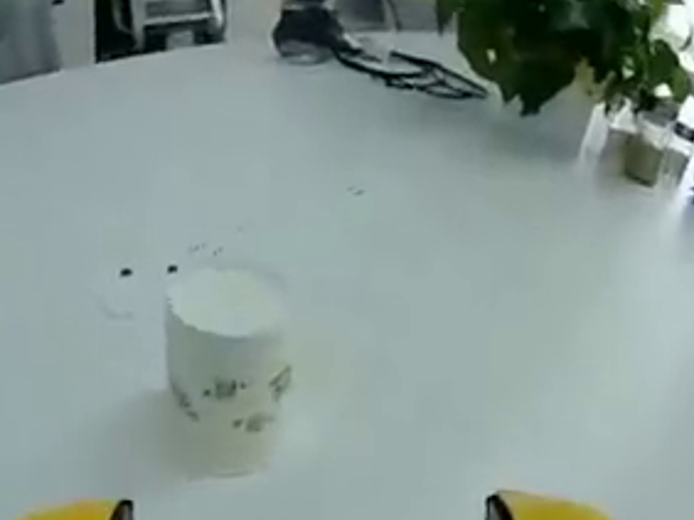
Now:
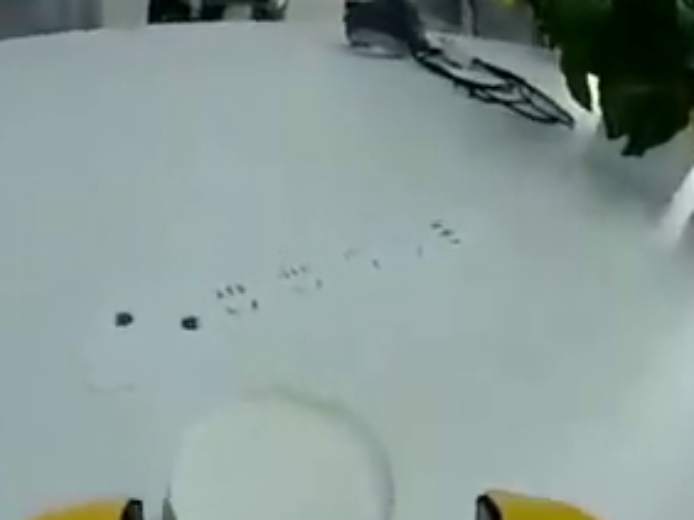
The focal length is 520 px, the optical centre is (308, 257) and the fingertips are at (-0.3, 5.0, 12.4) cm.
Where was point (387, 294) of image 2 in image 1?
[335, 270]
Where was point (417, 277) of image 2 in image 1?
[358, 252]
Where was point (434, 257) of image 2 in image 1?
[372, 232]
